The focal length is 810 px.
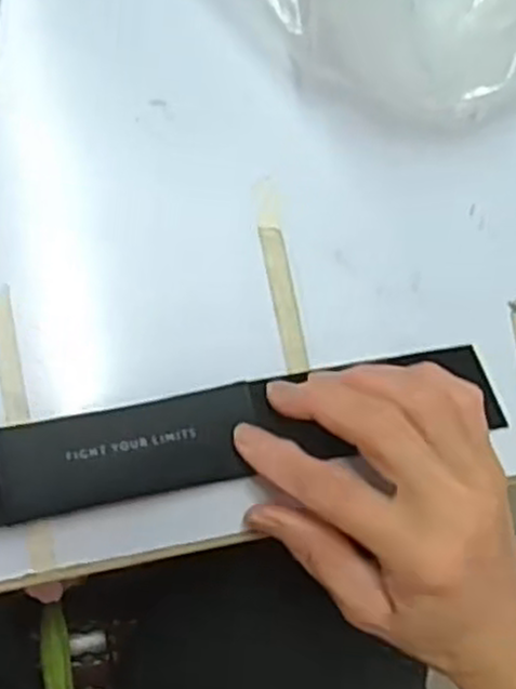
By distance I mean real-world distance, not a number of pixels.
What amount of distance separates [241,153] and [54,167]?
0.257 feet

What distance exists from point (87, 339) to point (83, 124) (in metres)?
0.089

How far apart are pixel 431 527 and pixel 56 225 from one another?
19.1 centimetres

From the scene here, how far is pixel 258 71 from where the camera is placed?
1.165 feet

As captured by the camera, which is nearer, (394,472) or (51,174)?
(394,472)

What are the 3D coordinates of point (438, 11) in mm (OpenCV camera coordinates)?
(71, -133, 355)

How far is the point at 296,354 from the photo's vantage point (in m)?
0.346

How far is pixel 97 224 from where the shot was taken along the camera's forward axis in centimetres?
34.2

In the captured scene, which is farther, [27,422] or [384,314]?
[384,314]

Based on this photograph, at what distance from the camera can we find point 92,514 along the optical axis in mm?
321

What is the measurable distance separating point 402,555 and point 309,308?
0.114m

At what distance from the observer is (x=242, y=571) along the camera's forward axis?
1.304ft

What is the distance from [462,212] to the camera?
1.218 ft

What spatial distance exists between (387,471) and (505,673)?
0.313 feet

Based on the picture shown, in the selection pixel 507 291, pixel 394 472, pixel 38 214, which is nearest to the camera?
pixel 394 472

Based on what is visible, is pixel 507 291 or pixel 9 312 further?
pixel 507 291

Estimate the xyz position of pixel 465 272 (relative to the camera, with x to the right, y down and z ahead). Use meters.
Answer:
(0.089, -0.030, 0.370)

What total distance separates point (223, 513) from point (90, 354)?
86mm

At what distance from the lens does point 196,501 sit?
1.086ft

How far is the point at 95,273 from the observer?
340 millimetres

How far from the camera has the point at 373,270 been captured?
362 mm

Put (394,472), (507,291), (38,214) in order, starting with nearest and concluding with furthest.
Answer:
(394,472), (38,214), (507,291)

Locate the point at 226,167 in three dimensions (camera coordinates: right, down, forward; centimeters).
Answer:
(-1.4, -7.3, 35.2)
